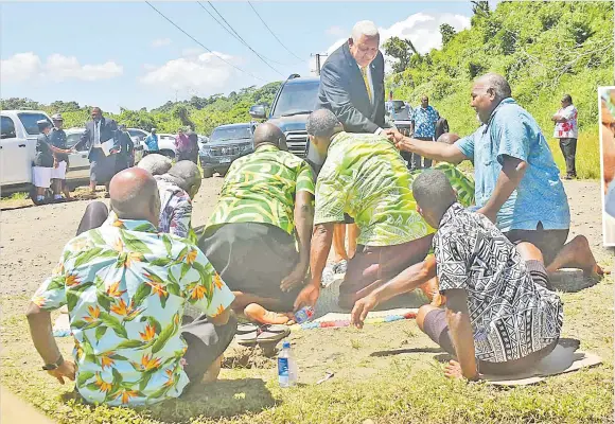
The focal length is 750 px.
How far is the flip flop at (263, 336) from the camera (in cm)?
462.5
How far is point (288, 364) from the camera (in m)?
3.830
